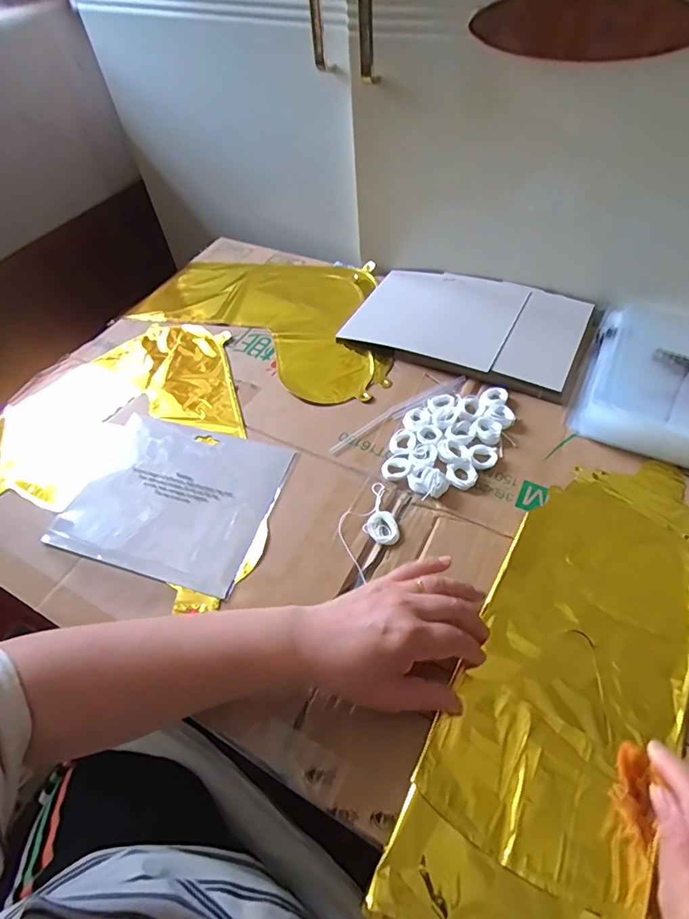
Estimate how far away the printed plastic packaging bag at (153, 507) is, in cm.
47.9
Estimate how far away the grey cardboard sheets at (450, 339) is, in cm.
59.6
